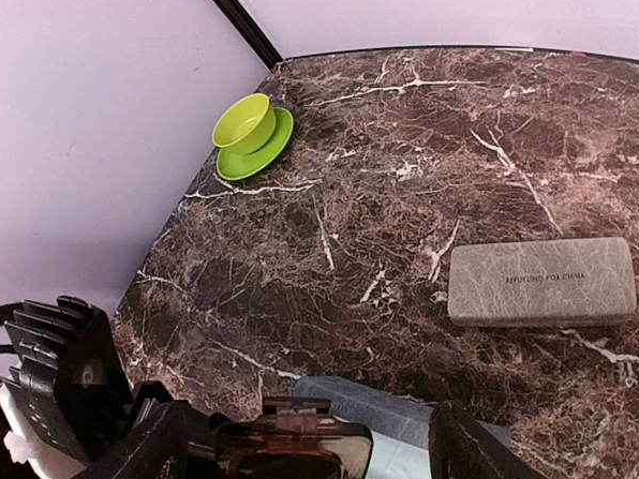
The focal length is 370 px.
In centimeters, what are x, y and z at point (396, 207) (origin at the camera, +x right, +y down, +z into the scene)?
(8.5, -3.5, 40.0)

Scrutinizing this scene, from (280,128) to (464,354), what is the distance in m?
0.429

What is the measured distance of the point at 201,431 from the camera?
13.2cm

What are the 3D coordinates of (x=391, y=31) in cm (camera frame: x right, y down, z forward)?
(12.4, -34.7, 54.1)

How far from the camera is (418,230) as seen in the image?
37.2 centimetres

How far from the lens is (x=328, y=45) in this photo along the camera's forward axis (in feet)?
2.118

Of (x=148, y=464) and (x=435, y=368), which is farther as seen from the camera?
(x=435, y=368)

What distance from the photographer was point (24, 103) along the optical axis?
0.417m

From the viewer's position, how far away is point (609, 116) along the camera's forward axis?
1.019ft

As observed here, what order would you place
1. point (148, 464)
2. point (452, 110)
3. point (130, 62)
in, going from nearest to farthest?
point (148, 464), point (452, 110), point (130, 62)

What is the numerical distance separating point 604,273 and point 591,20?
13.81 inches

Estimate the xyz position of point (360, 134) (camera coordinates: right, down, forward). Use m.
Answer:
(0.057, -0.142, 0.484)

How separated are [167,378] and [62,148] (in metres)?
0.404

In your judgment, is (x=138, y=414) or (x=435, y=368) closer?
(x=138, y=414)

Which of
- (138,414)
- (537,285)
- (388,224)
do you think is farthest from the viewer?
(388,224)

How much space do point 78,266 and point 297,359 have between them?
0.440 metres

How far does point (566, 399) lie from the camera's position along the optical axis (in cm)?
22.9

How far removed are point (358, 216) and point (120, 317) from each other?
440 mm

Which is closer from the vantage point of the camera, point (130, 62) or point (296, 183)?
point (296, 183)

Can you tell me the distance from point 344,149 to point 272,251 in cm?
16.6

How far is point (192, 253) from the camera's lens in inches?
21.21

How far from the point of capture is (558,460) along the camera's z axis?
208 mm

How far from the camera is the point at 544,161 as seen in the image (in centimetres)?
33.3
